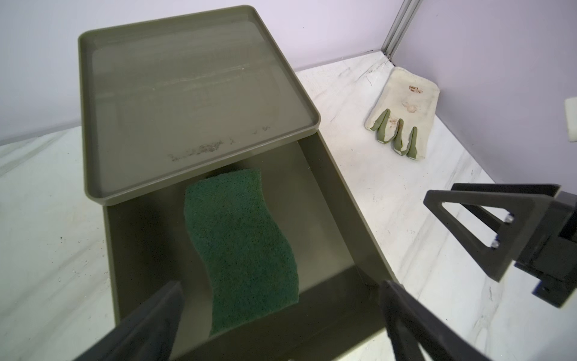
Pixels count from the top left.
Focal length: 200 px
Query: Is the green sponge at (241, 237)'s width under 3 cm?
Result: no
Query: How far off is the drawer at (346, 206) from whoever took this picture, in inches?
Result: 7.5 in
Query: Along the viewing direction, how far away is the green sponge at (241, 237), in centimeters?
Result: 16.6 cm
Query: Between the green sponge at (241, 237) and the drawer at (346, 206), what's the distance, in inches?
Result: 3.9 in
